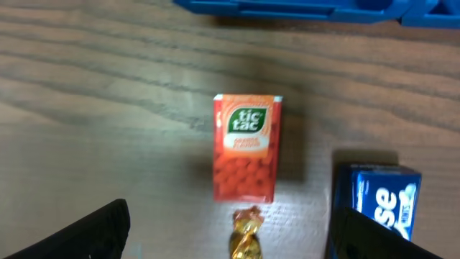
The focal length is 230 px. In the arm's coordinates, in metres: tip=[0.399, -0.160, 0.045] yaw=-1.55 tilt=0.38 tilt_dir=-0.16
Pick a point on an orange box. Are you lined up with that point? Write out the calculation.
Orange box: at (246, 147)
Going straight down, the gripper lands at: (224, 184)
Gap right in the image ≈ 0.012 m
Gap up in the image ≈ 0.023 m
Image right, in the arm's axes = (cos(yaw), sin(yaw)) = (cos(-1.55), sin(-1.55)) = (0.021, -1.000)
Image up, in the arm's axes = (-sin(yaw), cos(yaw)) = (1.000, 0.021)
Move = gap right × image right + gap up × image up = 0.012 × (0.021, -1.000) + 0.023 × (1.000, 0.021) = (0.023, -0.012) m
Target = tip + move = (0.399, -0.160) + (0.023, -0.012) = (0.422, -0.172) m
Distance to move = √(0.023² + (-0.012)²) = 0.026 m
Lined up (within 0.02 m)? 0.026 ≥ 0.02, so no
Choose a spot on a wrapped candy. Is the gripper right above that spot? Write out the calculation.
Wrapped candy: at (245, 234)
Going straight down, the gripper lands at: (224, 184)
Gap right in the image ≈ 0.014 m
Gap up in the image ≈ -0.036 m
Image right, in the arm's axes = (cos(yaw), sin(yaw)) = (cos(-1.55), sin(-1.55)) = (0.021, -1.000)
Image up, in the arm's axes = (-sin(yaw), cos(yaw)) = (1.000, 0.021)
Move = gap right × image right + gap up × image up = 0.014 × (0.021, -1.000) + (-0.036) × (1.000, 0.021) = (-0.036, -0.015) m
Target = tip + move = (0.399, -0.160) + (-0.036, -0.015) = (0.363, -0.175) m
Distance to move = √((-0.036)² + (-0.015)²) = 0.039 m
Lined up (within 0.02 m)? 0.039 ≥ 0.02, so no
